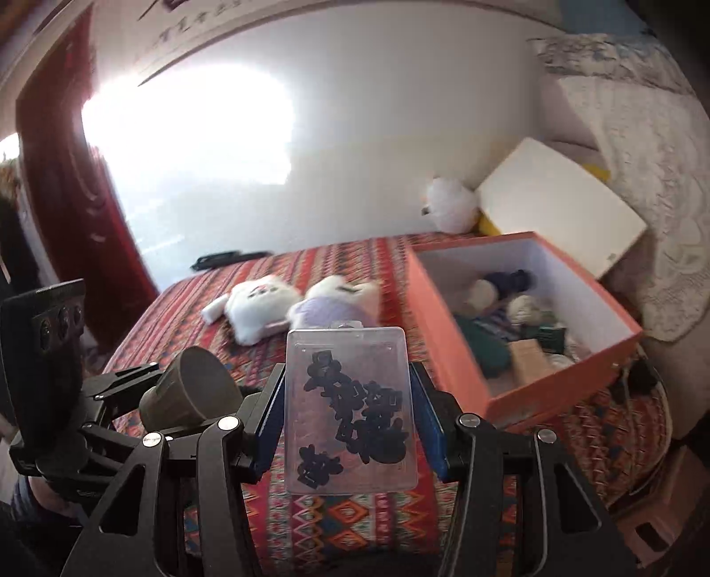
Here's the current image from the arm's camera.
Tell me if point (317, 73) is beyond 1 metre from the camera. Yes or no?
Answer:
No
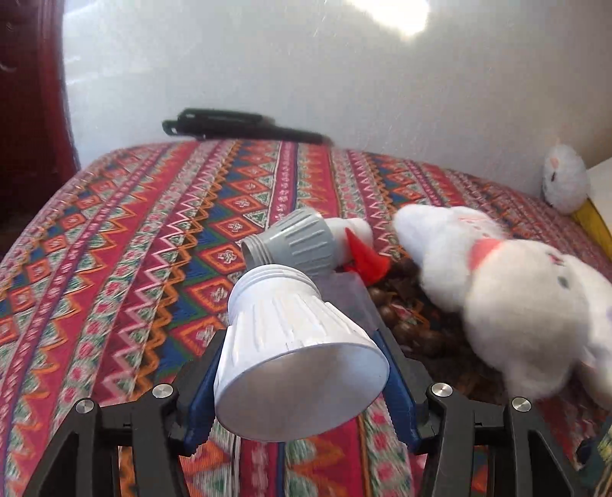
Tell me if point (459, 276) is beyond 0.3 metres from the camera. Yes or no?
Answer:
No
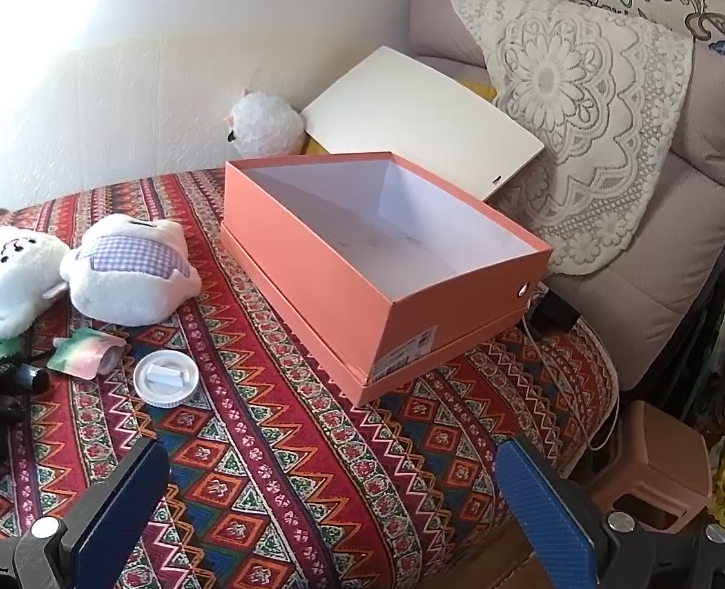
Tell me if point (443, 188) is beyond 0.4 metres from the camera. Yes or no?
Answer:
Yes
